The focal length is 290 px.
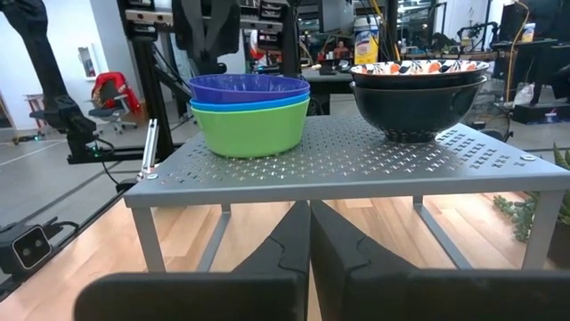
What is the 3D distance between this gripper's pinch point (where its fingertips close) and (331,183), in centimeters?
9.9

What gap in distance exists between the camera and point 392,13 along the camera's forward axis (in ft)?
3.94

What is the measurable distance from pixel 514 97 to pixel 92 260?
453.9 cm

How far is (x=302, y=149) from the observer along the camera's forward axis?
282 millimetres

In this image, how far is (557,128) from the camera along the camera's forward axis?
10.892 ft

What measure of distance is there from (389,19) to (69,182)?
3.15 meters

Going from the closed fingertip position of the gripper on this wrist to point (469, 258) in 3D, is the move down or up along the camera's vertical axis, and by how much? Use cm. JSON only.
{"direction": "down", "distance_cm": 9.5}

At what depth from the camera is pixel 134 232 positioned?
0.45 metres

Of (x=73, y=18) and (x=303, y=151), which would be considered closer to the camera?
(x=303, y=151)

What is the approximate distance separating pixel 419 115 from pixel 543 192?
0.325 feet

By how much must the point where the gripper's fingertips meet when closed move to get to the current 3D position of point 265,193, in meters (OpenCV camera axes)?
(-0.024, 0.004, 0.099)

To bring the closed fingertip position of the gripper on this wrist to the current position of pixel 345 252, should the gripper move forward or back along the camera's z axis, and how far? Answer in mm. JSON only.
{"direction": "back", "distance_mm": 43}

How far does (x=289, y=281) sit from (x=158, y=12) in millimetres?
357

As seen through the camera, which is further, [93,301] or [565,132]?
[565,132]

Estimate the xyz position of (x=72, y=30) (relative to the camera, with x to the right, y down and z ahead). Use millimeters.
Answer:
(-3028, -1878, 4082)

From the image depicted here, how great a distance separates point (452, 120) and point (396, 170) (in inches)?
2.90

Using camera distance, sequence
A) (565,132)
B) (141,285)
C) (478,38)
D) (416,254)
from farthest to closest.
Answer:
(478,38) > (565,132) > (416,254) > (141,285)

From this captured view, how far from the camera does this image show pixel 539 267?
0.22 m

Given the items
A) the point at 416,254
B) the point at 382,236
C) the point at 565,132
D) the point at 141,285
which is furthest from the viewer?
the point at 565,132

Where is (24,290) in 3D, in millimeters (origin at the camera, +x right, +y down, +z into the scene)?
(-314, 155, 346)

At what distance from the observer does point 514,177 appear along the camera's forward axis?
7.69 inches

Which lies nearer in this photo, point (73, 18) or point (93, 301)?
point (93, 301)

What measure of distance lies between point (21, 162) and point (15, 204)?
157.0 centimetres

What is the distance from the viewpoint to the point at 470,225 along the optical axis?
0.40 meters

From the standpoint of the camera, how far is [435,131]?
24.7 centimetres

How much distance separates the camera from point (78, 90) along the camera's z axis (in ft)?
14.32

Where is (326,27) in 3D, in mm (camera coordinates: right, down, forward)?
(165, -531, 1131)
